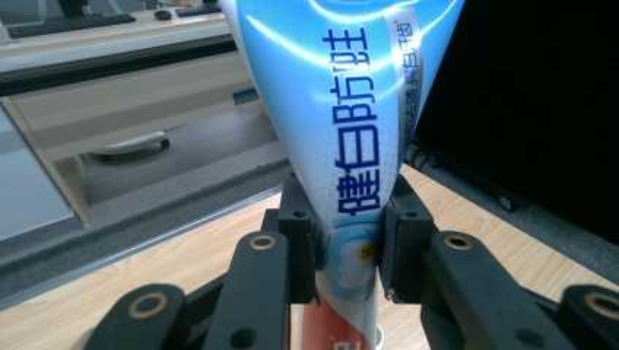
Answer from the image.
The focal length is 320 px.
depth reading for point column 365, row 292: 9.2 cm
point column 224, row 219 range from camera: 50.6 cm
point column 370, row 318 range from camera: 9.7 cm
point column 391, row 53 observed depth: 7.4 cm
